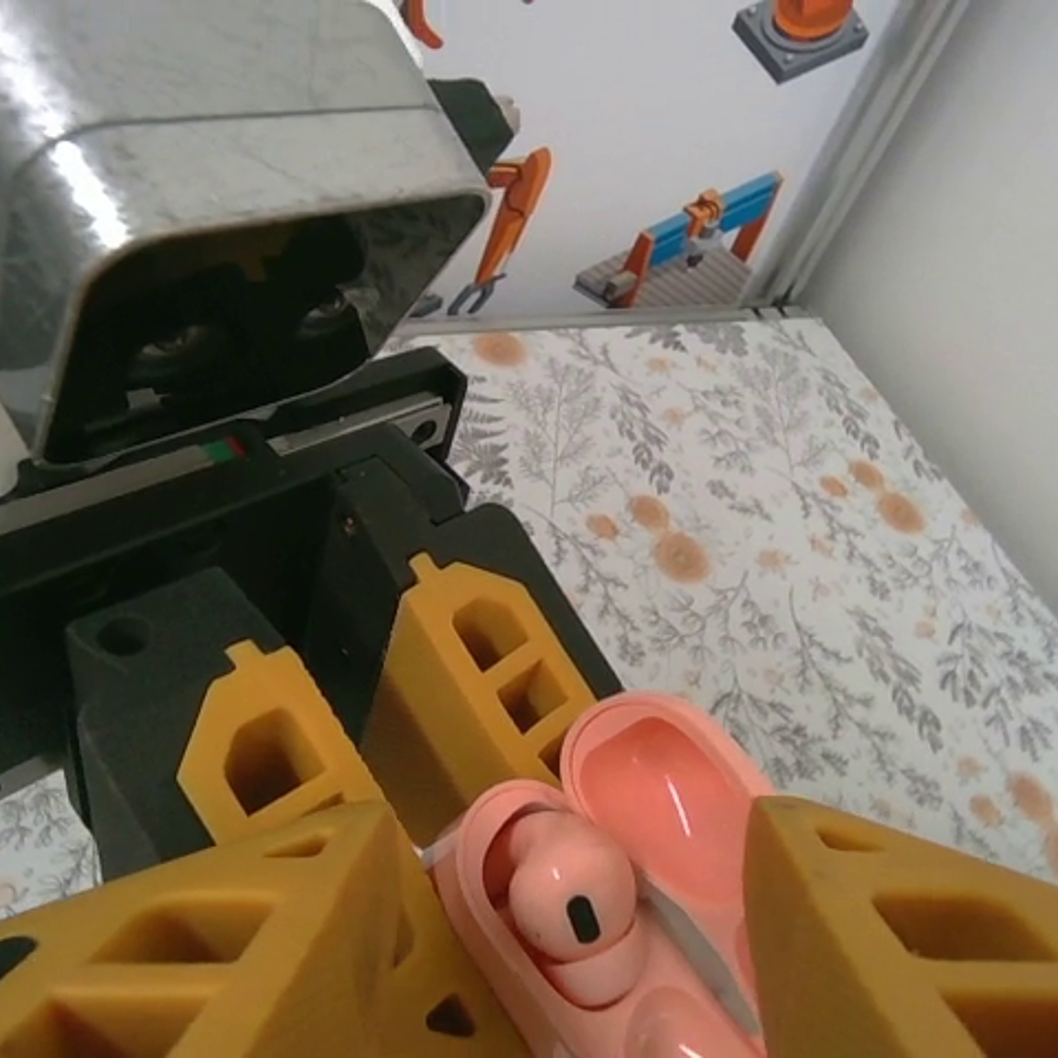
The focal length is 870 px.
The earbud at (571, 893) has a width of 0.015 meters.
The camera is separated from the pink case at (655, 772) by 0.112 meters.
